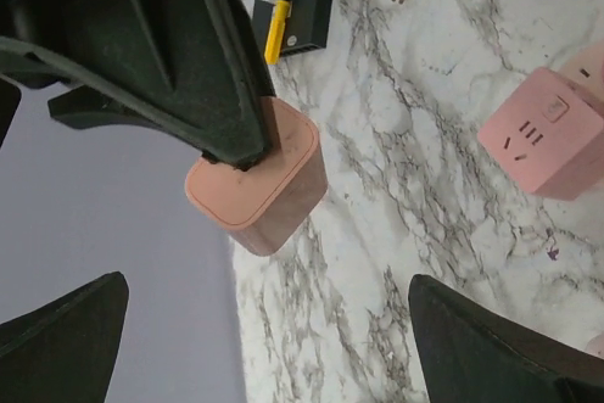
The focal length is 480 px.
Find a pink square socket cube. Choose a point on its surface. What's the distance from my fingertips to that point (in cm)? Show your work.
Where the fingertips would meet: at (267, 286), depth ≈ 14.9 cm
Pink square socket cube: at (554, 138), depth ≈ 28.2 cm
Forward = object depth − fingertip depth = 28.2 − 14.9 = 13.3 cm
Right of the fingertips ≈ 16.5 cm
Down from the fingertips ≈ -7.1 cm
Distance = √(forward² + right² + down²) = √(13.3² + 16.5² + (-7.1)²) = 22.4 cm
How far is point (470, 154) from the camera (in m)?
0.428
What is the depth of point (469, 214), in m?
0.426
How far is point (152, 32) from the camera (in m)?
0.145
